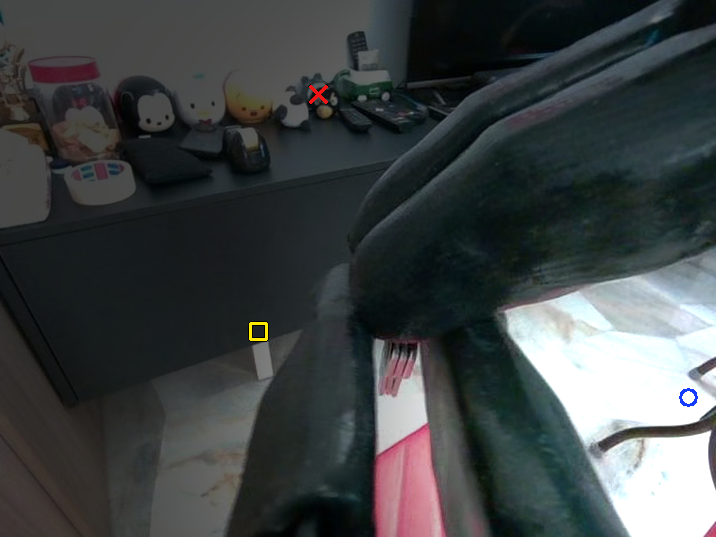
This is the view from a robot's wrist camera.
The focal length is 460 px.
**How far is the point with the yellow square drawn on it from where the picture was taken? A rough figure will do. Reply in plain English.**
The z-distance from the camera to the point with the yellow square drawn on it is 0.89 m.

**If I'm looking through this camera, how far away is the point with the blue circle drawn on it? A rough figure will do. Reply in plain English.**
From the lens, the point with the blue circle drawn on it is about 1.09 m away.

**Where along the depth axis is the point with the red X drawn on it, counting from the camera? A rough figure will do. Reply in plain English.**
The point with the red X drawn on it has a depth from the camera of 1.01 m.

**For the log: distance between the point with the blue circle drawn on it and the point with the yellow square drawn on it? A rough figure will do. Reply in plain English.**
The real-world distance between the point with the blue circle drawn on it and the point with the yellow square drawn on it is approximately 1.04 m.

